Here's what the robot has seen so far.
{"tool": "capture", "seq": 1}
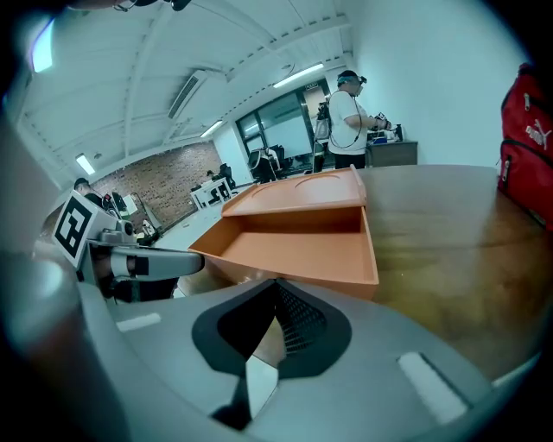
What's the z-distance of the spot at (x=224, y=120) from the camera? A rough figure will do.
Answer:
4.0 m
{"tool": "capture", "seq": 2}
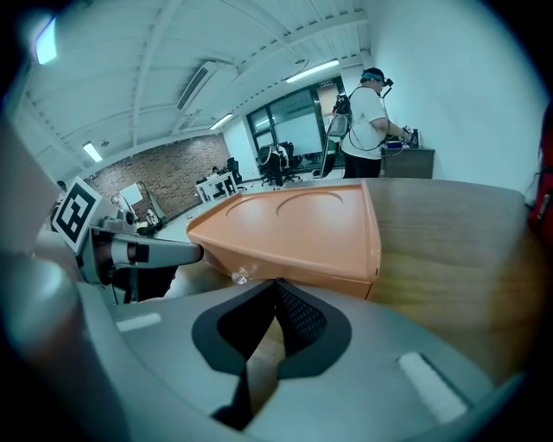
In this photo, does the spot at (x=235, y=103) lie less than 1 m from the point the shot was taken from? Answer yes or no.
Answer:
No
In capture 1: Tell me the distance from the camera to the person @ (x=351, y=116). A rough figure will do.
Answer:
0.8 m
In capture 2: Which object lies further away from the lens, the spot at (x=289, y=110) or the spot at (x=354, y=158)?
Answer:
The spot at (x=289, y=110)
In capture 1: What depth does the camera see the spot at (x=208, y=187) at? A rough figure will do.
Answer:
2.9 m
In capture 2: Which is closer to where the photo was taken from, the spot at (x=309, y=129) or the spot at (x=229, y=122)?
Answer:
The spot at (x=309, y=129)
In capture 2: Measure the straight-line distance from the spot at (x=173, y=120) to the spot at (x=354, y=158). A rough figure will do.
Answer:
4.7 m
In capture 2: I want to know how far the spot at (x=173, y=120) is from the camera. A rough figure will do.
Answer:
2.7 m
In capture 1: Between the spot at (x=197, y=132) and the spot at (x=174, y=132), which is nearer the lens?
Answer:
The spot at (x=174, y=132)
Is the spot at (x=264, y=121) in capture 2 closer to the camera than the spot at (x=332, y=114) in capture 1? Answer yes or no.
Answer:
No
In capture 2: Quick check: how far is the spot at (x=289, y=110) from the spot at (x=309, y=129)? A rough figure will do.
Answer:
0.9 m
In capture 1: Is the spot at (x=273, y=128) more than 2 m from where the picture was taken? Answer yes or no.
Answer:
Yes
